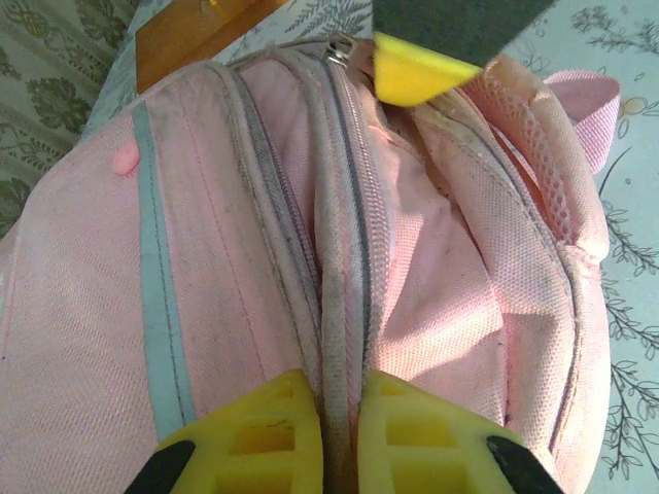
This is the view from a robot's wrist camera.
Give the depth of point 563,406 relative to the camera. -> Roughly 9.7 centimeters from the viewpoint.
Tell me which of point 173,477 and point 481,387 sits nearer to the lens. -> Looks like point 173,477.
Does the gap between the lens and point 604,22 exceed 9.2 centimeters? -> Yes
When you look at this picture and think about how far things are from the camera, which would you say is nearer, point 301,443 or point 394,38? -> Looks like point 301,443.
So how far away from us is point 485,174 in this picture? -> 11.4 centimeters, roughly.
